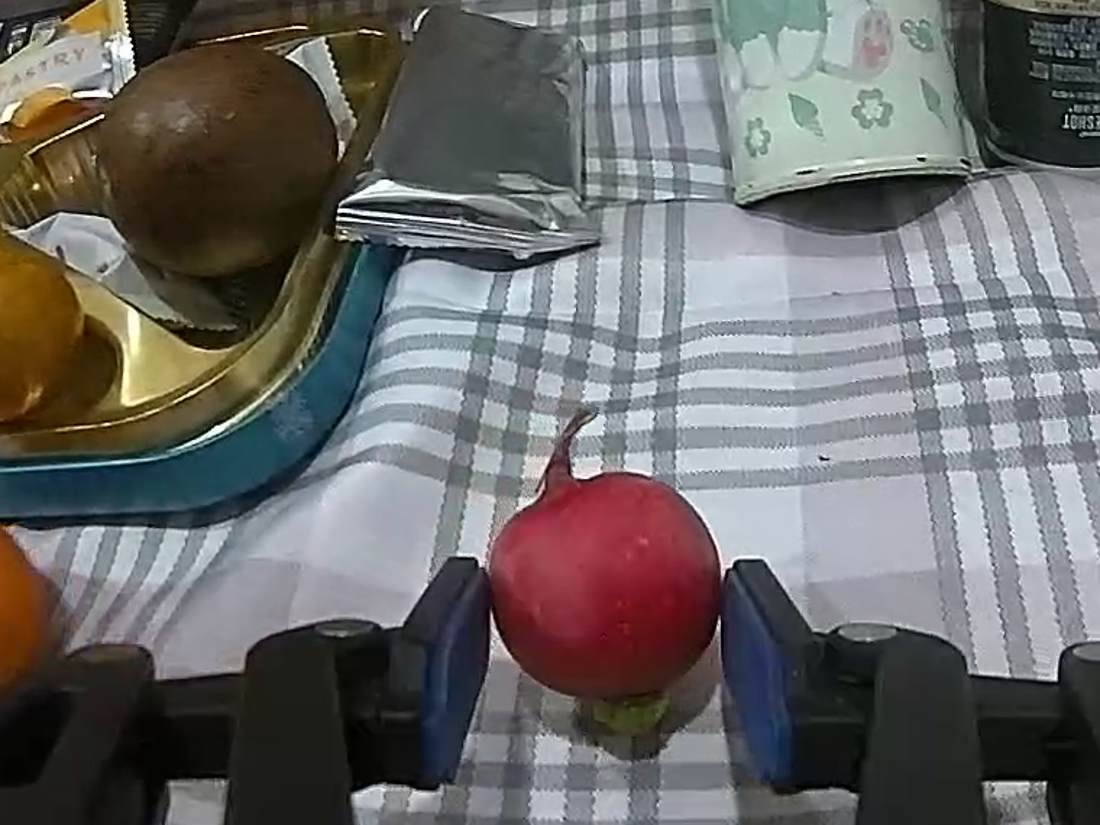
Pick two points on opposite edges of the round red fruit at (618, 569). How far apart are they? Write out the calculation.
Actual span ≈ 3.2 cm
Endpoints: (544, 686), (672, 486)
Span in pixels = √((672 − 544)² + (686 − 486)²) = 237 px
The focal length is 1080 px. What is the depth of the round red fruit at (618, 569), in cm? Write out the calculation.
Distance from the camera = focal length × actual span / span in pixels = 1080 × 3.2 / 237 = 14.6 cm
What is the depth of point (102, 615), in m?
0.21
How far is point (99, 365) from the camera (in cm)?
21.8
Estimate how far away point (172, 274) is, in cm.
25.1
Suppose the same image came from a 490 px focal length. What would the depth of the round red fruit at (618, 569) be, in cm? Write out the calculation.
Distance from the camera = focal length × actual span / span in pixels = 490 × 3.2 / 237 = 6.6 cm
